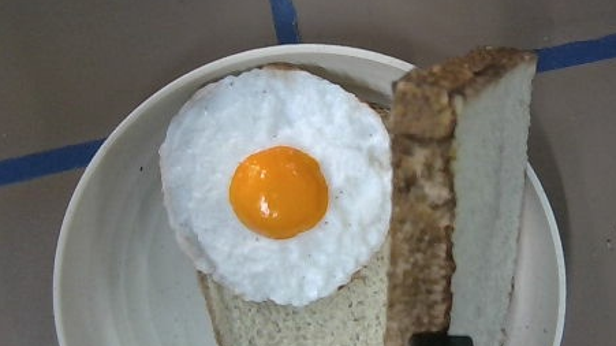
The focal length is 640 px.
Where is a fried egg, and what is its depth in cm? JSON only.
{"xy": [276, 157], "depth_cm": 23.4}
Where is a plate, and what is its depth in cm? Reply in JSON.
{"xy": [131, 316], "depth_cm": 26.1}
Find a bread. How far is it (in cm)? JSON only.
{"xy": [462, 110], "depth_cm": 14.6}
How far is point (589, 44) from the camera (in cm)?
26.5
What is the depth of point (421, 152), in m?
0.15
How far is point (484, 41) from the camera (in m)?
0.26
